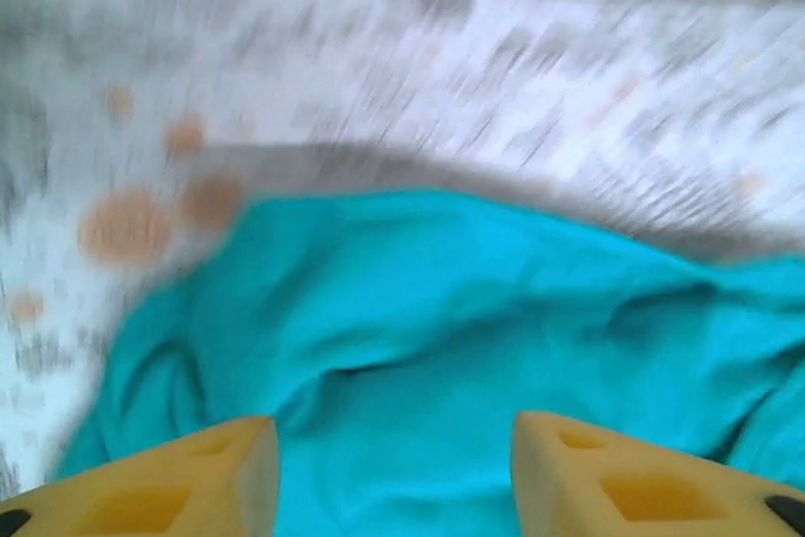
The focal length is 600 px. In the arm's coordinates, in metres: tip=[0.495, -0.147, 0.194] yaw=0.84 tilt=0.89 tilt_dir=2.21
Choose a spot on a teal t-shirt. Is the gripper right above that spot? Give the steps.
Teal t-shirt: at (502, 330)
Spot straight below the gripper: (300, 466)
Offset right in the picture ≈ 0.091 m
Offset up in the picture ≈ 0.059 m
Picture right, in the arm's axes = (cos(yaw), sin(yaw)) = (cos(0.84), sin(0.84)) = (0.667, 0.745)
Picture up, in the arm's axes = (-sin(yaw), cos(yaw)) = (-0.745, 0.667)
Move = offset right × picture right + offset up × picture up = 0.091 × (0.667, 0.745) + 0.059 × (-0.745, 0.667) = (0.017, 0.107) m
Goal = tip + move = (0.495, -0.147) + (0.017, 0.107) = (0.512, -0.040) m
Length of the move = √(0.017² + 0.107²) = 0.108 m
Lined up (within 0.02 m)? 0.108 ≥ 0.02, so no
